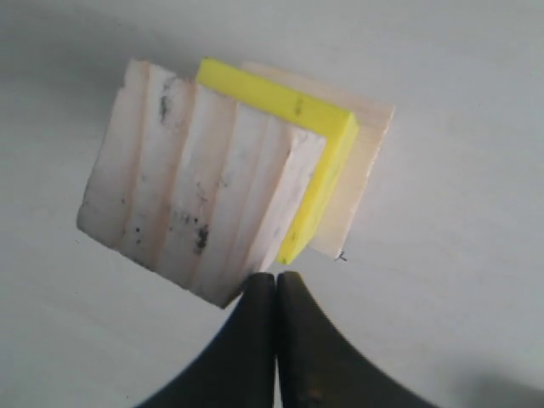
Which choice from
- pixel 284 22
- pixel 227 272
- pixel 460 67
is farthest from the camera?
pixel 284 22

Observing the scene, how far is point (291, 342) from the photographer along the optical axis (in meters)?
0.08

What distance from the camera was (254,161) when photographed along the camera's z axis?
0.10 metres

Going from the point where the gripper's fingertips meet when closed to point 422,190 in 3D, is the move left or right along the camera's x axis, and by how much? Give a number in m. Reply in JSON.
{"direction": "right", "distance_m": 0.097}

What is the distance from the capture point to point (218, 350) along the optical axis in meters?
0.08

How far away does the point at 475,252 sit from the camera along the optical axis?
0.27m

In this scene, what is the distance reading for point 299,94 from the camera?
0.15m

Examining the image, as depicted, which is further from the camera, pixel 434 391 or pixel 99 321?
pixel 99 321

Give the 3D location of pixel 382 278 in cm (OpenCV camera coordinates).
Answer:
(7.5, 6.1, 28.4)

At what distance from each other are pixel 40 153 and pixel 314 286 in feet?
0.81

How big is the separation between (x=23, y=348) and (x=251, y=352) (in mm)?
375

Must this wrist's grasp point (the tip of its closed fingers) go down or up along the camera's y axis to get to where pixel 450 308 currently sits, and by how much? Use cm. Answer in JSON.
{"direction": "down", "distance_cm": 4.4}

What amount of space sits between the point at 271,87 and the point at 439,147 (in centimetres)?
16.1

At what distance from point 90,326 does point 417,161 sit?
28.7cm

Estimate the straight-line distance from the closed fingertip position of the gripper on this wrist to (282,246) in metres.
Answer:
0.04

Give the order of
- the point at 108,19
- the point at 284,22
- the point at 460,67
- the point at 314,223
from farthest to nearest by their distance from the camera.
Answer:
the point at 108,19
the point at 284,22
the point at 460,67
the point at 314,223

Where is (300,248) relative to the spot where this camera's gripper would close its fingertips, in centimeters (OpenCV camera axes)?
(1.0, -0.9, 4.9)

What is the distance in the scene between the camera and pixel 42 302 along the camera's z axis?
0.36m

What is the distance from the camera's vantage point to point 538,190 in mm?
258

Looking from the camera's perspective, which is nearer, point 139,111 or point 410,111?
point 139,111

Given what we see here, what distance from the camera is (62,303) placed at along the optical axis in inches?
13.92

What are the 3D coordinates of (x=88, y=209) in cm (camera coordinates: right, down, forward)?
(-4.9, 0.6, 11.3)

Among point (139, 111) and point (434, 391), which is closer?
point (139, 111)

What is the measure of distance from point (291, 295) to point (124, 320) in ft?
0.92

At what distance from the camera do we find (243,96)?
0.498 ft

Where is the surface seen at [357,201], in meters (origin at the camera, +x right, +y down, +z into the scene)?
(0.042, 0.007, 0.202)

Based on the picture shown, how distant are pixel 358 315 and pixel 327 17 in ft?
0.67
